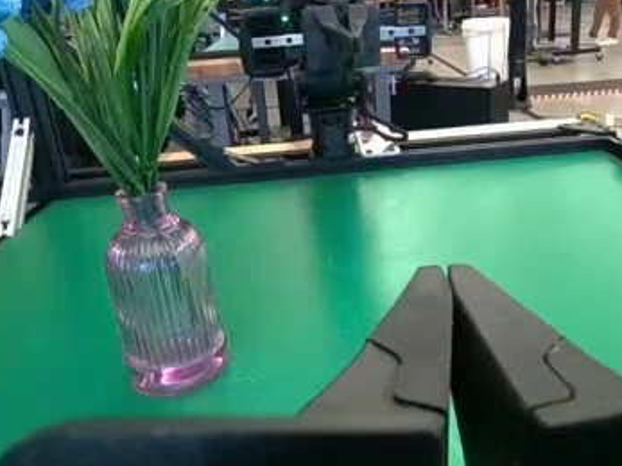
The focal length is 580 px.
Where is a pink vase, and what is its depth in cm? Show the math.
Position in the image: (167, 310)
Endpoints: (140, 196), (184, 389)
Size in the image = √((184 - 140)² + (389 - 196)²) = 198 px
True size ≈ 12.5 cm
Depth = focal length × true size / size in the image = 580 × 12.5 / 198 = 36.6 cm
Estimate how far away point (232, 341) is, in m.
0.42
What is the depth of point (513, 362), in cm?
6.8
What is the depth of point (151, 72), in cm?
30.2
